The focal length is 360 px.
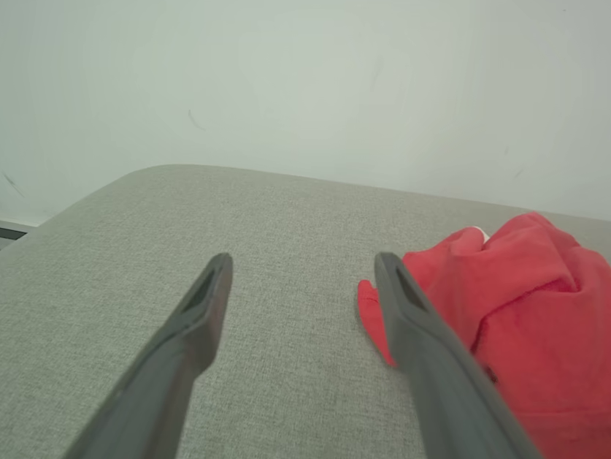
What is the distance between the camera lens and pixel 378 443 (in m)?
0.185

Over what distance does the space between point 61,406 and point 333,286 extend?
195 mm

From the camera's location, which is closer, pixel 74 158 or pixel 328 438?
pixel 328 438

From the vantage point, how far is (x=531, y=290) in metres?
0.155

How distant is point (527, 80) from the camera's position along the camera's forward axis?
1.809 ft

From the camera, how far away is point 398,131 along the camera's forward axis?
2.014 feet

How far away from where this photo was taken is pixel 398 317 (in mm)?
88

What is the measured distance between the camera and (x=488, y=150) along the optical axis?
604 mm

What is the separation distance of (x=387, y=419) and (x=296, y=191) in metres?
0.296

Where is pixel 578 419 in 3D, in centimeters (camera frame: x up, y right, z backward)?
(-8.0, 11.6, -14.3)

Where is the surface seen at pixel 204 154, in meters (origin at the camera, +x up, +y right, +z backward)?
(0.144, -0.195, -0.685)

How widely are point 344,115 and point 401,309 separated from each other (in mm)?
572

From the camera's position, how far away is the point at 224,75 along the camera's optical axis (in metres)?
0.617

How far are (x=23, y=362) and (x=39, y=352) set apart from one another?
0.033 feet

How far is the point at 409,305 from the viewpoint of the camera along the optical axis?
3.51 inches

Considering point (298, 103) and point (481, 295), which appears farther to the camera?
point (298, 103)

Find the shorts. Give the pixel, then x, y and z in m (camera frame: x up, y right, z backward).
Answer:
(547,341), at (-0.048, 0.105, -0.150)

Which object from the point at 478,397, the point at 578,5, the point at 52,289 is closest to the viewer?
the point at 478,397
